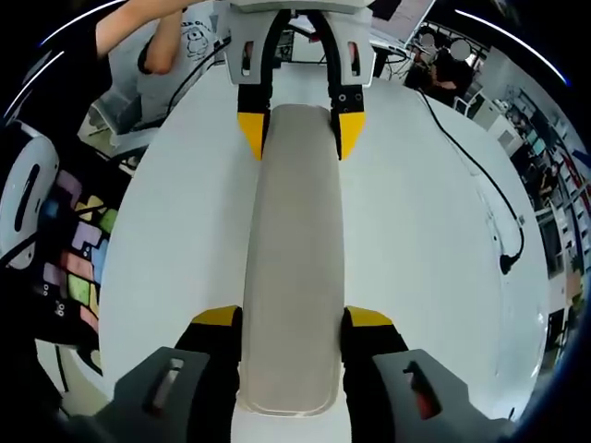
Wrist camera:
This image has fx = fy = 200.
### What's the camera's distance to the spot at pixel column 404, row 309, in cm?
15.5 cm.

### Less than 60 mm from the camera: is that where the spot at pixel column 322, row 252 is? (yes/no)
No.

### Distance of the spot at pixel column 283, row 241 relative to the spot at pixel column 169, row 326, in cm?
14.0 cm.

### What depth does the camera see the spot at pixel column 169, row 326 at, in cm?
13.3 cm.

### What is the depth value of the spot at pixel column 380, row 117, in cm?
29.1 cm.

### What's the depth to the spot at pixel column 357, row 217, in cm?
19.5 cm.

